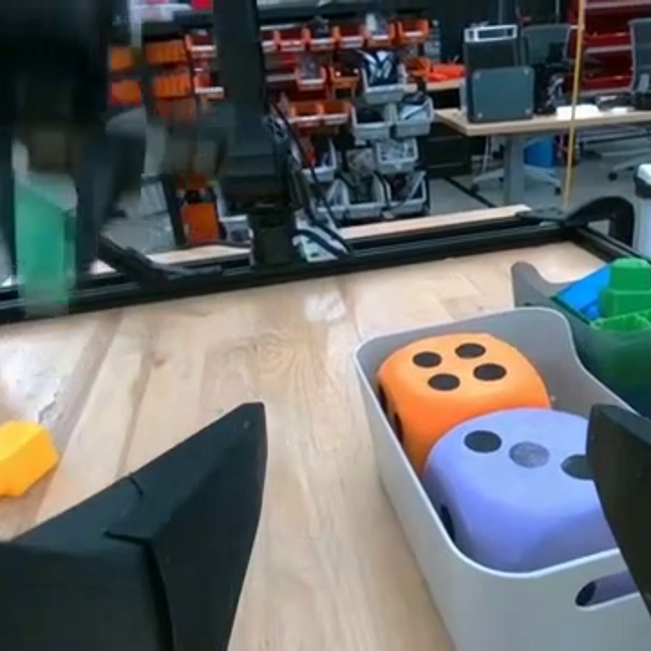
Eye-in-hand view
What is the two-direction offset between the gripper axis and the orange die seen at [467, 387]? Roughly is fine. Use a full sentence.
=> To line the gripper up with the orange die seen at [467, 387] in its own frame, it should move 1 in to the right and 3 in down.
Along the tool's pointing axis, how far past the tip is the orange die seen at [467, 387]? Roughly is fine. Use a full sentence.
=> Only counting the approach direction, the orange die seen at [467, 387] is forward of the fingertip plane by 7 in.
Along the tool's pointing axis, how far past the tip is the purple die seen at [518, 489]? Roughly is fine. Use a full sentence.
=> Only counting the approach direction, the purple die seen at [518, 489] is forward of the fingertip plane by 4 in.
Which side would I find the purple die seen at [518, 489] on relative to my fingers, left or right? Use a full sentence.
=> With respect to the fingers, the purple die seen at [518, 489] is located on the right.
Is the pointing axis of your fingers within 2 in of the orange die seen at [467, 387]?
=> No
